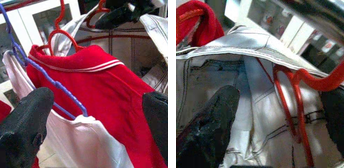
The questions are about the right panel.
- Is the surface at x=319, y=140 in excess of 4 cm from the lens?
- Yes
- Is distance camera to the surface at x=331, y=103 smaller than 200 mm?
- Yes
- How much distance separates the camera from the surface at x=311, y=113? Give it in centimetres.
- 9.9 cm
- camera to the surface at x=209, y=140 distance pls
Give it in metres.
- 0.063 m
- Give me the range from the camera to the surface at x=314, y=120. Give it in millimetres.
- 97 mm
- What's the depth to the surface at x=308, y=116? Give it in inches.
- 4.0 in
